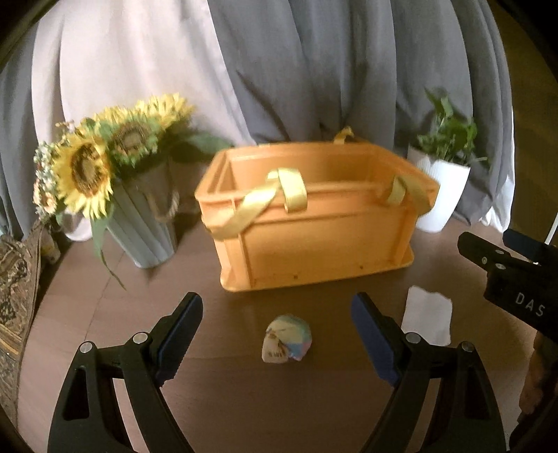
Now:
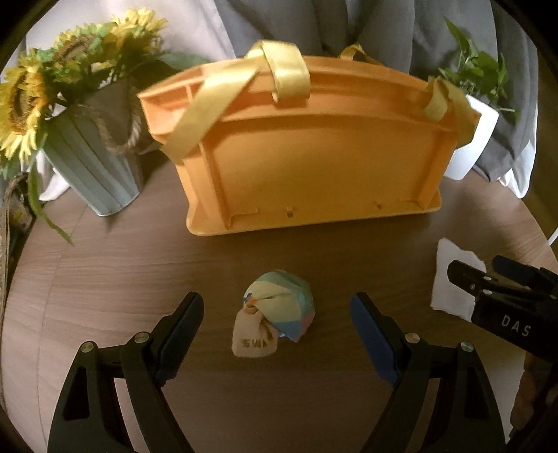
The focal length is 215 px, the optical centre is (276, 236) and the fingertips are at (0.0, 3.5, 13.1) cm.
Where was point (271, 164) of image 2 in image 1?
[282, 246]
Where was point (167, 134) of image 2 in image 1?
[217, 226]
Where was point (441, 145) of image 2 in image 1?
[406, 218]
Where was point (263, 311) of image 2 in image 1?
[279, 337]
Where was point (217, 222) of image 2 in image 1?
[244, 282]
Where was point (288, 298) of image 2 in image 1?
[294, 330]
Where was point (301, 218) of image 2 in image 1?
[303, 279]
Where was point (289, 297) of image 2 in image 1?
[295, 329]
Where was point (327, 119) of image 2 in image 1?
[320, 217]
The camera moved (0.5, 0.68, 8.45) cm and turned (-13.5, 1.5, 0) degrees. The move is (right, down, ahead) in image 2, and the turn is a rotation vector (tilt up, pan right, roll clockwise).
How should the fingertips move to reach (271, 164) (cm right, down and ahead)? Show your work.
Match in image 1: (282, 246)
Lens distortion: small
Corrected for the turn = (282, 246) rotated by (13.5, -1.5, 0) degrees = (276, 195)
Disparity in y = 195 − 164 = 31 px
Pixels from centre = 195 − 236 = -41 px
Depth = (focal length × move down − pixels from centre × move ahead) / disparity = (215 × 0.68 − (-41) × 8.45) / 31 = (146.2 − (-346.45)) / 31 = 492.65 / 31 = 15.9 cm
Right of the camera ≈ -0.4 cm
Down from the camera ≈ -5.6 cm
From the fingertips = (right, down, depth) − fingertips = (-0.4, -5.6, 15.9) − (0.0, 3.5, 13.1) = (-0.4, -9.1, 2.8) cm
Would the fingertips close on that exact spot? no
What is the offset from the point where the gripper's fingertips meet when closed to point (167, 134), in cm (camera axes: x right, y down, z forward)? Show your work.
Match in image 1: (217, 226)
Lens distortion: too large to triangulate
Depth ≈ 11.3 cm
Right of the camera ≈ -7.0 cm
Down from the camera ≈ -6.5 cm
From the fingertips = (right, down, depth) − fingertips = (-7.0, -6.5, 11.3) − (0.0, 3.5, 13.1) = (-7.0, -10.0, -1.8) cm
Would the fingertips close on that exact spot? no
